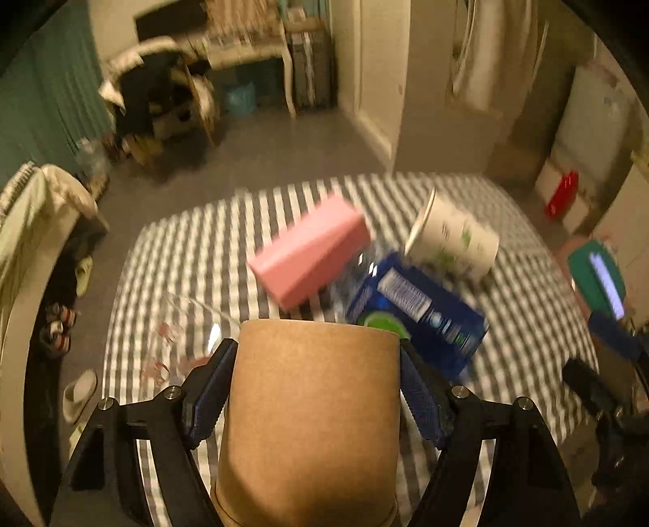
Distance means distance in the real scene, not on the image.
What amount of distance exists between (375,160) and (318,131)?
1.722 feet

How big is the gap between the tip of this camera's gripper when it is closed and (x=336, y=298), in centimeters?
9.5

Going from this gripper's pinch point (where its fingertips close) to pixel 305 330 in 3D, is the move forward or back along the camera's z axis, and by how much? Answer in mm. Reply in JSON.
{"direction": "back", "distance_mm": 39}

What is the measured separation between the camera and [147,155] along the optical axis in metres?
1.241

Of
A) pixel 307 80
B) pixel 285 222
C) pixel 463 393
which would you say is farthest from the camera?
pixel 307 80

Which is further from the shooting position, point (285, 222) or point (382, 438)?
point (285, 222)

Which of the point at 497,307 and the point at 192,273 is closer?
the point at 497,307

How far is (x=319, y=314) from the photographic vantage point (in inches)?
8.45

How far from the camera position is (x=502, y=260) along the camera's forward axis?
9.16 inches

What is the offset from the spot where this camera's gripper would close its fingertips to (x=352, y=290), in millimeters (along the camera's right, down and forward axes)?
(25, -27, 34)

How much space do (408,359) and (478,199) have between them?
31.4 centimetres

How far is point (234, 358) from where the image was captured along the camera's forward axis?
98 millimetres

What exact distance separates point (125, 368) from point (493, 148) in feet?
5.195

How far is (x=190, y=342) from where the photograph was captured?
20.4 cm

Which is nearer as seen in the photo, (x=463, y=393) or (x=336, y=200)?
(x=463, y=393)

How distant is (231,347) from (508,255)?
1.005ft

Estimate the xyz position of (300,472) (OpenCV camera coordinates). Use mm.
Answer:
(-5, 65, 65)

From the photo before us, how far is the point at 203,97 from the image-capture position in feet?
3.647

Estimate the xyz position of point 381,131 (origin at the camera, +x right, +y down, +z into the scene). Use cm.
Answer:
(36.2, -80.4, 116.3)

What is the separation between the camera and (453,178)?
31.6 centimetres

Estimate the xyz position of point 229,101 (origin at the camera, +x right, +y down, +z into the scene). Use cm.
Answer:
(-73.1, -150.7, 164.4)

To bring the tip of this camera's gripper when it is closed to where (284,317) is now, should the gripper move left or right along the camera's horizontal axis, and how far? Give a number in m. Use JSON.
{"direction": "left", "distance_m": 0.027}

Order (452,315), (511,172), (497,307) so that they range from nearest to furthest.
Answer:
(452,315)
(497,307)
(511,172)

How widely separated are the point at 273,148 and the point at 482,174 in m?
1.259

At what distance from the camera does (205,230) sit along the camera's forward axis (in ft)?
0.925

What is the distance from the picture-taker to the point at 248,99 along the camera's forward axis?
1.678 meters

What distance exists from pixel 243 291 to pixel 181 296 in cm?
7.1
